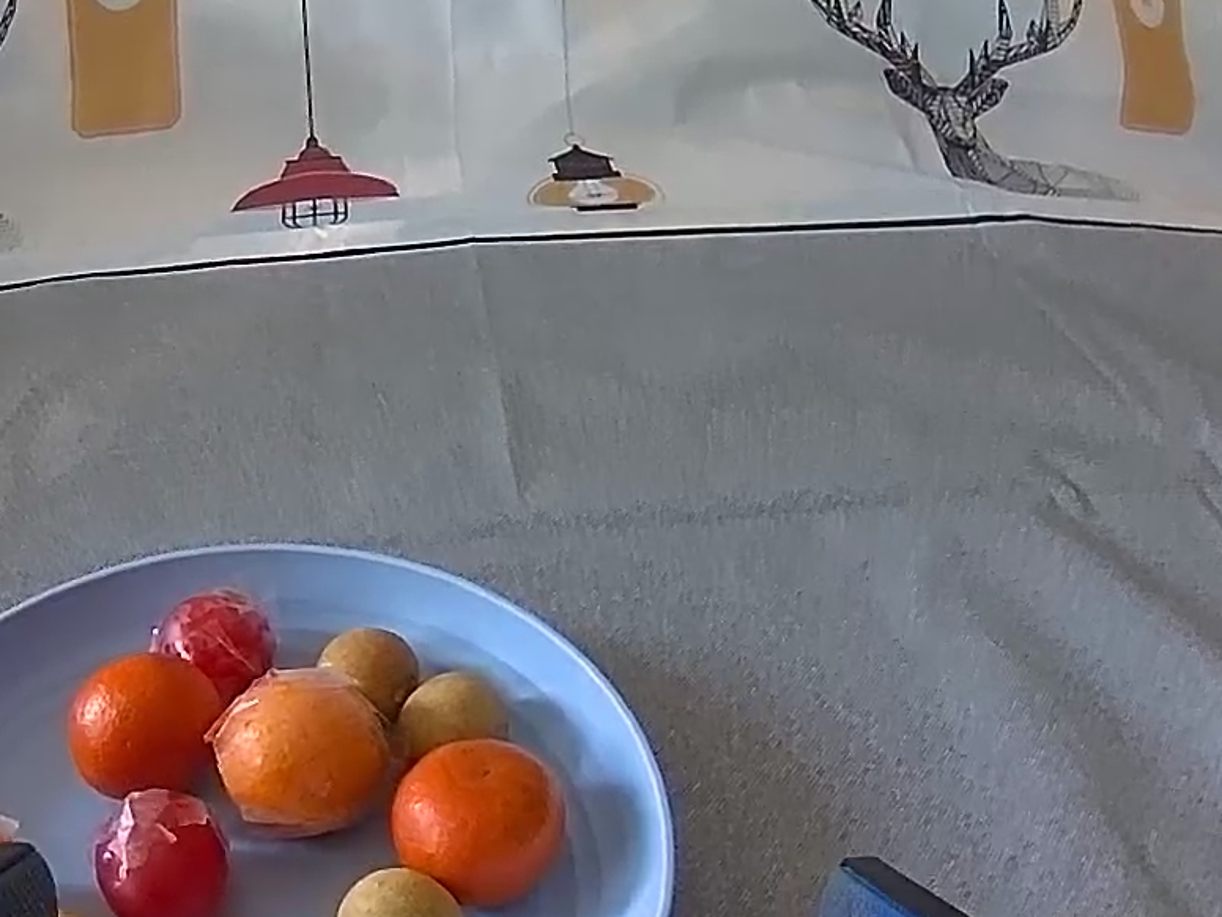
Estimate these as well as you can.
To grasp the orange @ (481, 809), what opening width is needed? I need it in inches. Digits only.
1.4
Tell me how far into the scene the small round yellow-brown fruit @ (446, 709) sits, measured from the camera. I need it in inches. Digits only.
11.1
Estimate the real-world distance between the orange @ (481, 809) and the small round yellow-brown fruit @ (446, 709). I need it in inches. Digits only.
1.5
